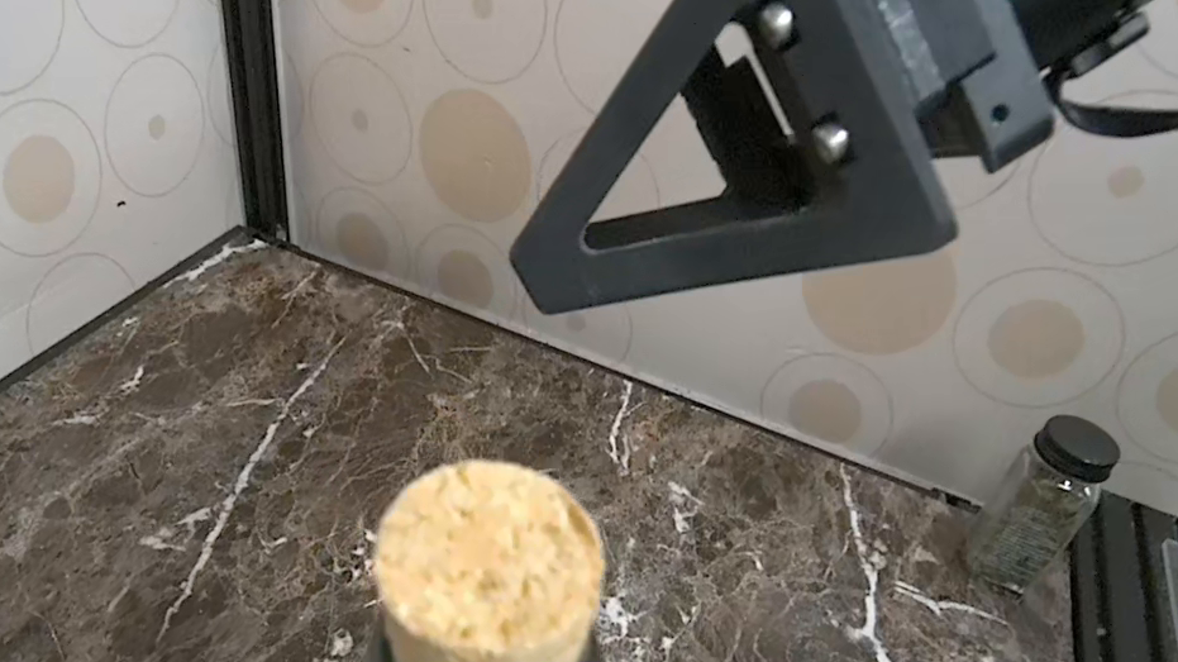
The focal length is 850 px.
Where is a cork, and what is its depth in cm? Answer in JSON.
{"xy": [492, 561], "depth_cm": 8.1}
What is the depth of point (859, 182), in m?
0.151
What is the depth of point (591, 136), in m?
0.164
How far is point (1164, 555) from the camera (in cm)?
59.1
